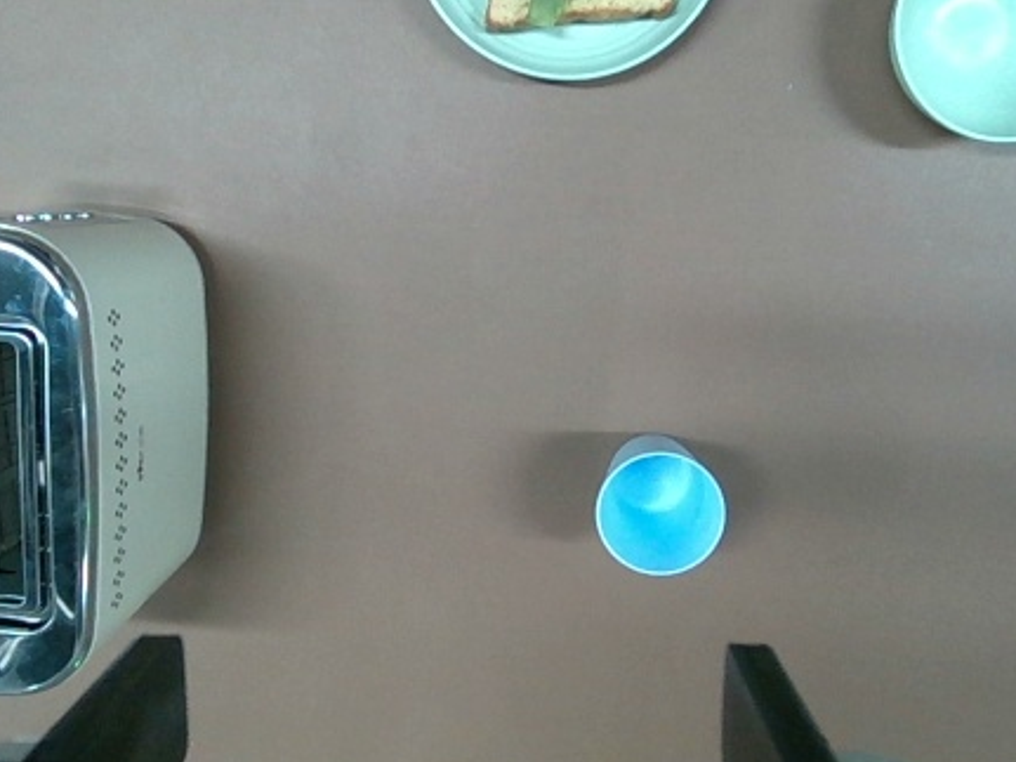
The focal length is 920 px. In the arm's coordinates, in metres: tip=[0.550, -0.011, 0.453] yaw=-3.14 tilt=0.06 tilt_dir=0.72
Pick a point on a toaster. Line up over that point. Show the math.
Toaster: at (48, 331)
Spot straight below the gripper: (529, 354)
Offset right in the picture: about -0.230 m
Offset up in the picture: about 0.037 m
Picture right, in the arm's axes = (cos(yaw), sin(yaw)) = (cos(-3.14), sin(-3.14)) = (-1.000, -0.002)
Picture up, in the arm's axes = (-sin(yaw), cos(yaw)) = (0.002, -1.000)
Move = offset right * picture right + offset up * picture up = -0.230 * (-1.000, -0.002) + 0.037 * (0.002, -1.000) = (0.230, -0.037) m
Target = tip + move = (0.550, -0.011) + (0.230, -0.037) = (0.780, -0.048) m
Distance to move = sqrt(0.230^2 + (-0.037)^2) = 0.233 m
Already lined up (within 0.02 m)? 0.233 >= 0.02, so no
